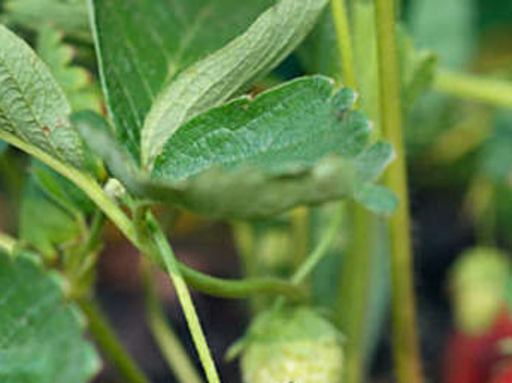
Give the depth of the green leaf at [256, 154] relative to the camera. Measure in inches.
About 8.4 in.

